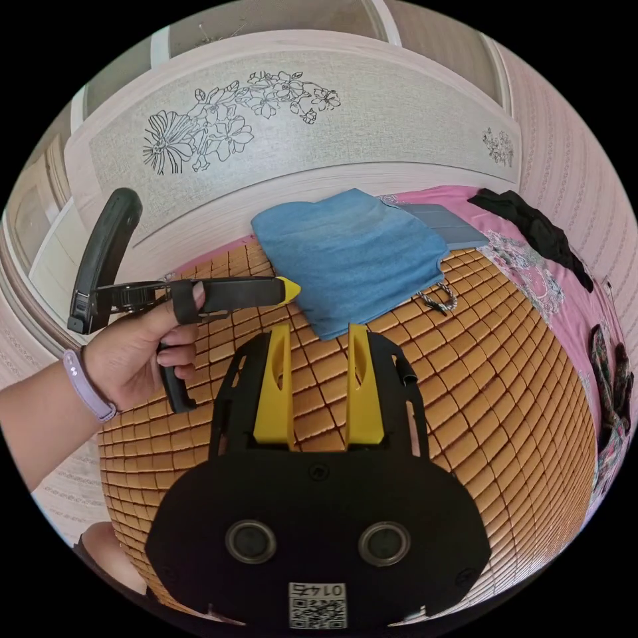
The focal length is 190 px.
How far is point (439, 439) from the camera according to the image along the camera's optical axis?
0.465ft

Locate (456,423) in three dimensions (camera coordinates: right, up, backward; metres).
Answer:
(0.142, -0.101, -0.146)

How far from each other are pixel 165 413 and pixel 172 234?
36.8 cm

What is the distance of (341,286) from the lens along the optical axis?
239mm

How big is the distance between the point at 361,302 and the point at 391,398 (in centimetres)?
17.2

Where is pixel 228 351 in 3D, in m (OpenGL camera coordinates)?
(-0.119, -0.033, -0.224)

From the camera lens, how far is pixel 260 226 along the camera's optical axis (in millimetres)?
319

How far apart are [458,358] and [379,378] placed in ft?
0.579

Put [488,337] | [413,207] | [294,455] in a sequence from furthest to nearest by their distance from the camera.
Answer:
1. [413,207]
2. [488,337]
3. [294,455]

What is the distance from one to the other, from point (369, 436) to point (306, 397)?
135 mm

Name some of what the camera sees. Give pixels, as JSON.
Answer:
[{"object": "headboard", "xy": [298, 139]}, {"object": "jeans", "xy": [352, 256]}, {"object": "black garment", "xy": [531, 222]}, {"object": "patterned garment", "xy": [611, 385]}, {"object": "pink floral sheet", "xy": [531, 266]}]

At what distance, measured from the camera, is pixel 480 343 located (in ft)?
0.625

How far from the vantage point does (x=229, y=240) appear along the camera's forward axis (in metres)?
0.382

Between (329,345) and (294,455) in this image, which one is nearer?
(294,455)

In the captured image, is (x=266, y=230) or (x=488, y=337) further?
(x=266, y=230)

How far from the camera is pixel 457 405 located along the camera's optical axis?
15.7 cm

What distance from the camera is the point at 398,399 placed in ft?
0.227

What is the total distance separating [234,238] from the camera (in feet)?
1.251
